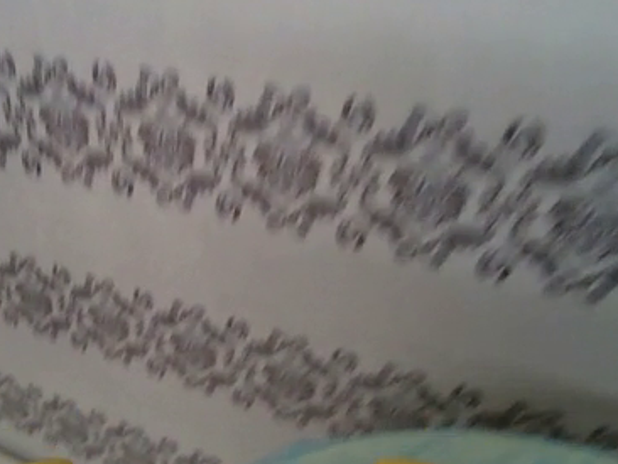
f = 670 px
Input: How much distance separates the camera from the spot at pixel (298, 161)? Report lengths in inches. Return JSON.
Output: {"answer_in": 11.1}
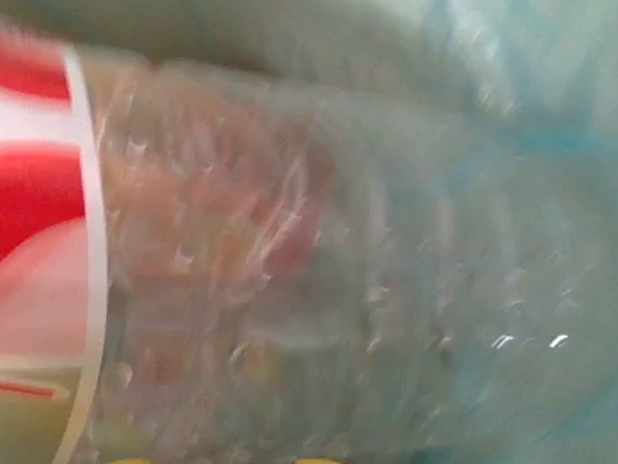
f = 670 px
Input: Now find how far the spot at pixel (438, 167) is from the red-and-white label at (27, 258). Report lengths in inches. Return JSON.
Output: {"answer_in": 3.3}
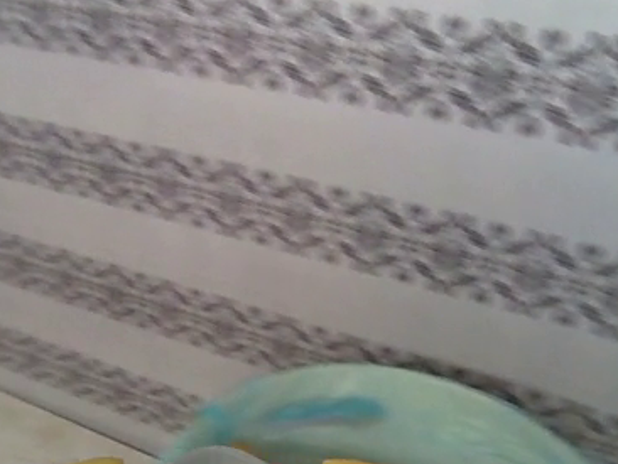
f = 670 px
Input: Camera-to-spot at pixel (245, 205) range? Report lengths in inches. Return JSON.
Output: {"answer_in": 21.7}
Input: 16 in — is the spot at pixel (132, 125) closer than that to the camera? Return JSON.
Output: {"answer": false}
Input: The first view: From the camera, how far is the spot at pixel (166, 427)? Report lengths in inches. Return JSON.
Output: {"answer_in": 17.2}
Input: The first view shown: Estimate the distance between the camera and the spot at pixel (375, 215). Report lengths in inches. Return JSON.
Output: {"answer_in": 11.2}
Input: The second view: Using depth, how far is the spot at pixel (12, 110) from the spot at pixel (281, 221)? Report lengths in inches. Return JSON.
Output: {"answer_in": 1.7}
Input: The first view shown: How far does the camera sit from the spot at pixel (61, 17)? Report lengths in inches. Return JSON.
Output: {"answer_in": 11.3}
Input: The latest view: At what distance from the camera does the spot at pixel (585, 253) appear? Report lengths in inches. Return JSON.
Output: {"answer_in": 18.9}
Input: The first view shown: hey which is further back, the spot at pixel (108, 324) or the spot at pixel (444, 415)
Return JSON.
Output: {"answer": "spot at pixel (108, 324)"}
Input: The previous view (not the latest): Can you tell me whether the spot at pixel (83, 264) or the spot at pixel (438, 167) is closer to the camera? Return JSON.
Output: {"answer": "spot at pixel (83, 264)"}
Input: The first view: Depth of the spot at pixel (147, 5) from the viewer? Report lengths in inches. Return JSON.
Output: {"answer_in": 10.5}
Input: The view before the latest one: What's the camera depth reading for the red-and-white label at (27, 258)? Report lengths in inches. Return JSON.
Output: {"answer_in": 2.6}
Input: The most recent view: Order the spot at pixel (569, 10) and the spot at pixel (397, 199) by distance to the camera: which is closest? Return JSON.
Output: {"answer": "spot at pixel (569, 10)"}
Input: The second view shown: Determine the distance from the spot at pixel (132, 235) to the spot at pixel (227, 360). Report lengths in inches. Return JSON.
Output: {"answer_in": 1.0}
